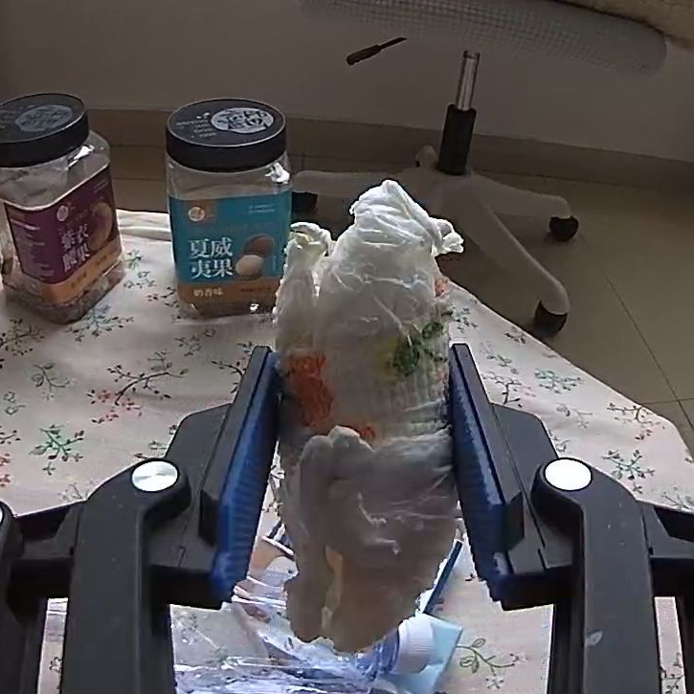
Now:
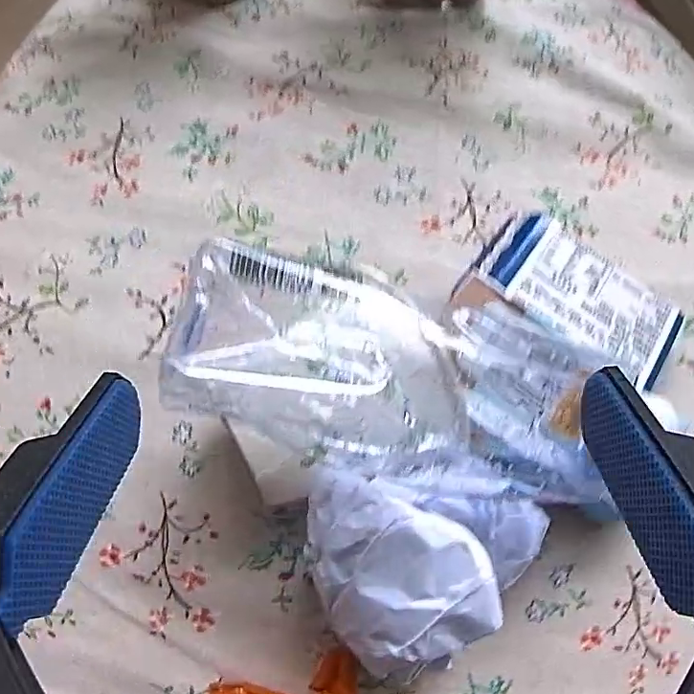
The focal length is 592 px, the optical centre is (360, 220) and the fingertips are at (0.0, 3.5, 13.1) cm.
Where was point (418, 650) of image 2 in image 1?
out of view
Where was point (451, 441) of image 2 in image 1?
[250, 660]
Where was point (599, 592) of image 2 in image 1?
out of view
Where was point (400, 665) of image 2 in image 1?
out of view
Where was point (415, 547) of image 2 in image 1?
out of view
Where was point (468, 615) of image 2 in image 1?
out of view
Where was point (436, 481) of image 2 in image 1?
[236, 688]
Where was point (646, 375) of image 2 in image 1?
[427, 597]
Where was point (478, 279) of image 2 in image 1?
[268, 542]
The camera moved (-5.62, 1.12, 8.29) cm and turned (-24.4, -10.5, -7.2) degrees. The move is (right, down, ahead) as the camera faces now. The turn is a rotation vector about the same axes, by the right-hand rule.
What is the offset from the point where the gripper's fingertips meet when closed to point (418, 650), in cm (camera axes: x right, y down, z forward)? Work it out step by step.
Same point in image 1: out of view, so can't triangulate
Depth by eye ≈ 14.2 cm
Right of the camera ≈ 1.7 cm
Down from the camera ≈ 12.9 cm
Offset = (right, down, depth) − fingertips = (1.7, 12.9, 14.2) − (0.0, 3.5, 13.1) = (1.7, 9.4, 1.1) cm
If I closed now, would that point be between the fingertips? no
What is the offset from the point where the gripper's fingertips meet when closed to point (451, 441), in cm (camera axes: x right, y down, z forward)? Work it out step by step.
Same point in image 1: (250, 660)
Lens distortion: too large to triangulate
Depth by eye ≈ 20.3 cm
Right of the camera ≈ 3.3 cm
Down from the camera ≈ 8.1 cm
Offset = (right, down, depth) − fingertips = (3.3, 8.1, 20.3) − (0.0, 3.5, 13.1) = (3.3, 4.6, 7.2) cm
If I closed now, would that point be between the fingertips? no
